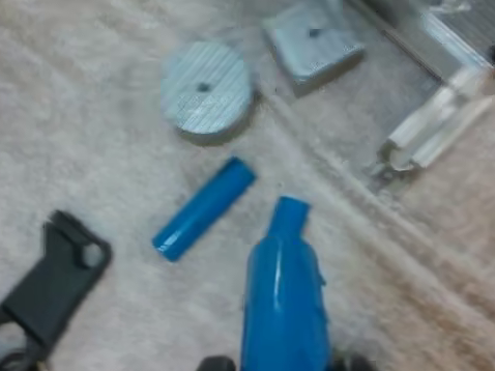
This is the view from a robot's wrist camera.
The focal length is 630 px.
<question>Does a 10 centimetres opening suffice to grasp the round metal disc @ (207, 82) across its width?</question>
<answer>Yes.</answer>
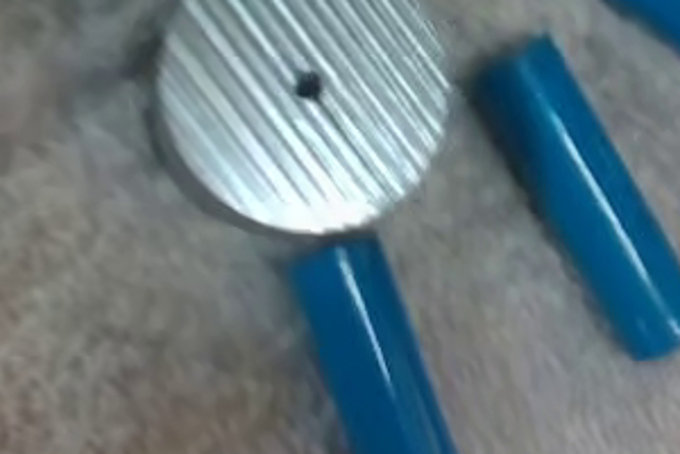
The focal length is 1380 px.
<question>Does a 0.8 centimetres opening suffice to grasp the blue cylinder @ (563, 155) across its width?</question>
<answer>No.</answer>
